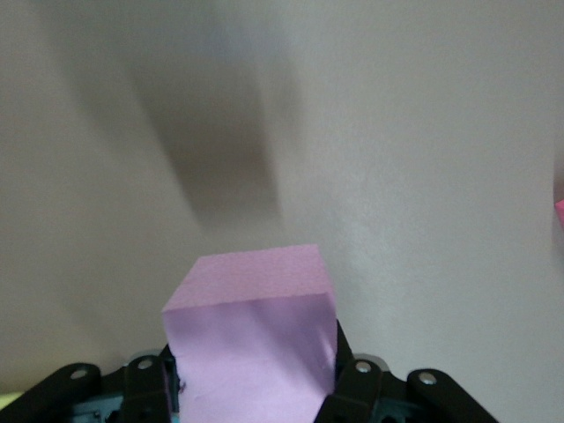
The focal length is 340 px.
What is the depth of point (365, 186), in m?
0.26
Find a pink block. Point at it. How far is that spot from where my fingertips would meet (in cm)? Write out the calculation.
Where the fingertips would meet: pixel (263, 344), depth ≈ 16.4 cm
Pink block: pixel (249, 317), depth ≈ 11.4 cm
Ahead = object depth − fingertip depth = 11.4 − 16.4 = -5.0 cm
Right of the fingertips ≈ -0.1 cm
Down from the fingertips ≈ -2.8 cm
Straight-line distance = √(ahead² + right² + down²) = √((-5.0)² + (-0.1)² + (-2.8)²) = 5.7 cm
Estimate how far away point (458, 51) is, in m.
0.22
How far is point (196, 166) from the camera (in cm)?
24.8
